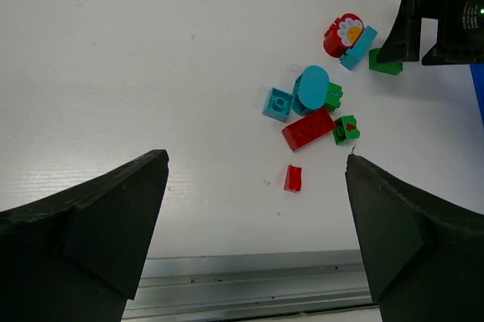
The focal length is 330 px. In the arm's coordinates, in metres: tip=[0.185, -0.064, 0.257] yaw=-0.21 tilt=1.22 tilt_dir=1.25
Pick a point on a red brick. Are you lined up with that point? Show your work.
Red brick: pixel (309, 127)
Spot straight below the gripper: (199, 204)
Error right in the picture: about 0.130 m
Error up in the picture: about 0.099 m
Picture right, in the arm's axes = (cos(yaw), sin(yaw)) = (cos(-0.21), sin(-0.21)) = (0.978, -0.208)
Picture up, in the arm's axes = (-sin(yaw), cos(yaw)) = (0.208, 0.978)
Move = error right * picture right + error up * picture up = 0.130 * (0.978, -0.208) + 0.099 * (0.208, 0.978) = (0.148, 0.070) m
Goal = tip + move = (0.185, -0.064) + (0.148, 0.070) = (0.333, 0.006) m
Length of the move = sqrt(0.148^2 + 0.070^2) = 0.164 m
Lined up (within 0.02 m)? 0.164 >= 0.02, so no
